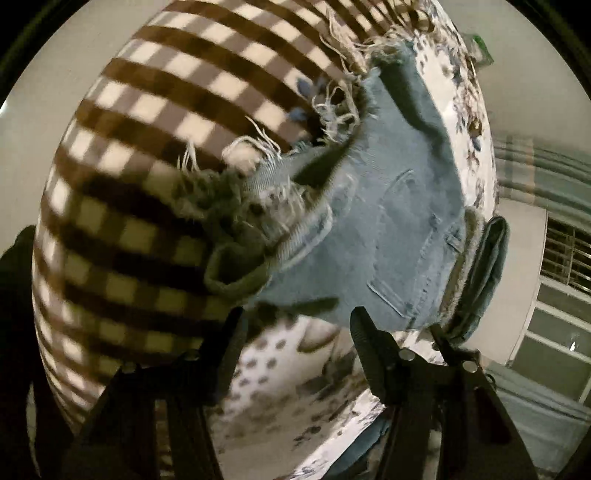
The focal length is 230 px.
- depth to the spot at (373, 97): 0.16 meters
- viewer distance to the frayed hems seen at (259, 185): 0.14 meters
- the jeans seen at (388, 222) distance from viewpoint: 0.22 meters
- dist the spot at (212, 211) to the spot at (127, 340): 0.12 meters
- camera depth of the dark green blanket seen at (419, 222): Dark green blanket not found
